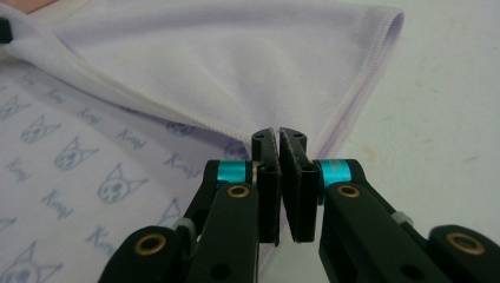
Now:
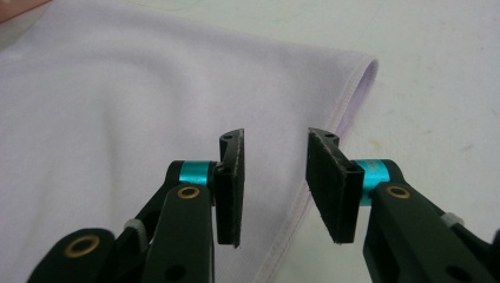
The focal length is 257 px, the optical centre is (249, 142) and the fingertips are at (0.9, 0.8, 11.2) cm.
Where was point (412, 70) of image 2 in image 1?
[415, 72]
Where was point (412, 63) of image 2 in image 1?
[415, 64]
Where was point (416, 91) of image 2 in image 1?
[418, 95]
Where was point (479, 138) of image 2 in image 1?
[485, 148]
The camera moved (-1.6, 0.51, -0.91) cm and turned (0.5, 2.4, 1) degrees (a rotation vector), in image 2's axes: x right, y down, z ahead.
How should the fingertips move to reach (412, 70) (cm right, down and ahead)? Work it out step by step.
Same point in image 1: (415, 72)
Lens distortion: small
With the camera's turn undone = (415, 72) rotated by (-0.5, -2.4, -1) degrees = (399, 73)
Disparity in x = 399 - 412 = -13 px
Pixels from centre = 399 - 249 = 150 px
Depth = (focal length · move right - pixels from centre · move ahead) / disparity = (257 · (-1.6) - 150 · (-0.91)) / (-13) = (-411.2 - (-136.5)) / (-13) = -274.7 / (-13) = 21.1 cm
Right of the camera ≈ 13.5 cm
Down from the camera ≈ -6.0 cm
Offset = (right, down, depth) - fingertips = (13.5, -6.0, 21.1) - (0.9, 0.8, 11.2) = (12.6, -6.8, 9.9) cm
Is that point where the fingertips would close? no
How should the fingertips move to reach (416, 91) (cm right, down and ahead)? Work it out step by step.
Same point in image 1: (418, 95)
Lens distortion: small
With the camera's turn undone = (418, 95) rotated by (-0.5, -2.4, -1) degrees = (402, 96)
Disparity in x = 402 - 416 = -14 px
Pixels from centre = 402 - 249 = 153 px
Depth = (focal length · move right - pixels from centre · move ahead) / disparity = (257 · (-1.6) - 153 · (-0.91)) / (-14) = (-411.2 - (-139.23)) / (-14) = -271.97 / (-14) = 19.4 cm
Right of the camera ≈ 12.8 cm
Down from the camera ≈ -3.9 cm
Offset = (right, down, depth) - fingertips = (12.8, -3.9, 19.4) - (0.9, 0.8, 11.2) = (11.9, -4.7, 8.2) cm
Is that point where the fingertips would close? no
